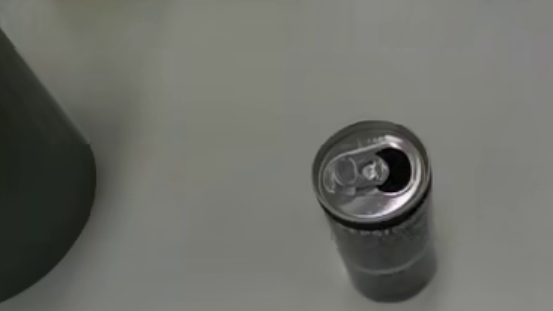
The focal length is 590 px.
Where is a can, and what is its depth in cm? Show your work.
Position in the image: (376, 196)
Edge pixels: (326, 213), (430, 208)
Span in pixels = sqrt((430 - 326)^2 + (213 - 208)^2) = 104 px
Real span ≈ 4.6 cm
Distance from the camera = focal length * real span / span in pixels = 590 * 4.6 / 104 = 26.1 cm
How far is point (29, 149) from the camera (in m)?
0.337
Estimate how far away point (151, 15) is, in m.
0.473
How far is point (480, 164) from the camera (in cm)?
36.8
